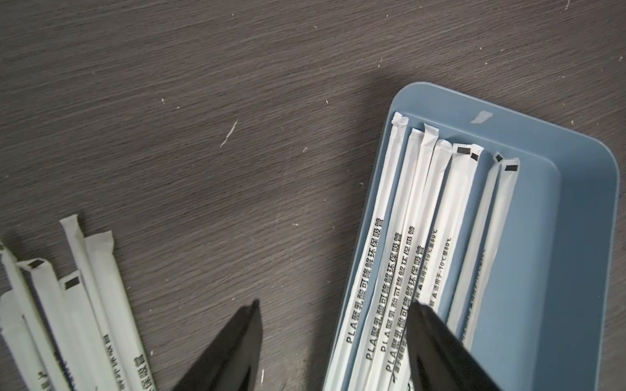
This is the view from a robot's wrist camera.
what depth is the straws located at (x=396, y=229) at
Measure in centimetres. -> 21.3 centimeters.
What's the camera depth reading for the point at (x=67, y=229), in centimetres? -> 20.7 centimeters.
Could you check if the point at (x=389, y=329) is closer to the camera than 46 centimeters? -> Yes.
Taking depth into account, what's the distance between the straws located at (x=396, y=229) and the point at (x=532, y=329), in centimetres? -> 14.1 centimeters.
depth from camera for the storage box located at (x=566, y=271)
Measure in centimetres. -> 21.5 centimeters.
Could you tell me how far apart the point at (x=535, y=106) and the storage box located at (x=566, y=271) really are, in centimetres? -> 13.4 centimeters.
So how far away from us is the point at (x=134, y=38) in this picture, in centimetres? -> 21.4 centimeters.
